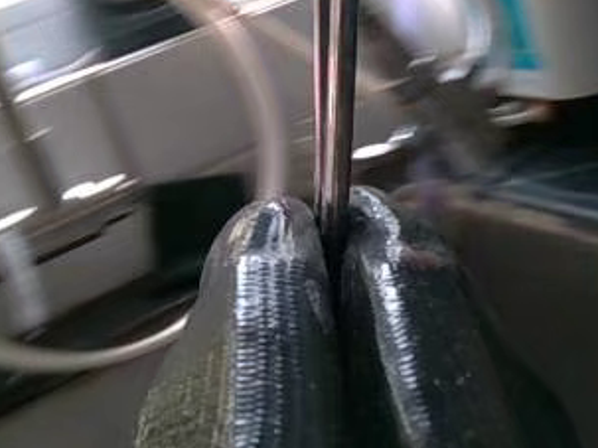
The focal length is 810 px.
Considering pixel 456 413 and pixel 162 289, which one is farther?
pixel 162 289

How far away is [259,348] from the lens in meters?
0.065

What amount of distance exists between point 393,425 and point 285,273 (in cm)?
1.7

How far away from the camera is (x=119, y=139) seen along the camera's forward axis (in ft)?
1.449

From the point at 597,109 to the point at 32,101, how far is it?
315 millimetres

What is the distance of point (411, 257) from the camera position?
7.7cm

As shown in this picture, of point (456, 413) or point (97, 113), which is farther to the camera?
point (97, 113)

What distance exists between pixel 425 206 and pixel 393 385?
1.351ft

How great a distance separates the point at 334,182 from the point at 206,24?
1.319 ft

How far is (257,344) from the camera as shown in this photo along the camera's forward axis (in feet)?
0.215

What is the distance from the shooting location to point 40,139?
1.319 ft

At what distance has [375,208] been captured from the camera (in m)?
0.090

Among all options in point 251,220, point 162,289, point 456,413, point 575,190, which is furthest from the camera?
point 162,289

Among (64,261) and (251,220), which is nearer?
(251,220)

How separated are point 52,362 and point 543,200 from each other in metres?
0.257

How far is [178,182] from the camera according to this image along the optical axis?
1.538 ft

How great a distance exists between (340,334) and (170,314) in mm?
355

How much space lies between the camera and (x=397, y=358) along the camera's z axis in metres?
0.067

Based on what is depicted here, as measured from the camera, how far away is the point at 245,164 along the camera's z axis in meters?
0.478

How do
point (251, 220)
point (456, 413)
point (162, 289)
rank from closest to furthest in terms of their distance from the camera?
point (456, 413) → point (251, 220) → point (162, 289)

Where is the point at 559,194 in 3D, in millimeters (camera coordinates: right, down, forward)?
(130, -15, 399)

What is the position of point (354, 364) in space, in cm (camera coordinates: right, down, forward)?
(0.5, 1.3, 7.3)

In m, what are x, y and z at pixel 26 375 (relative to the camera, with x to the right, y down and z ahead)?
(-0.140, 0.078, 0.406)
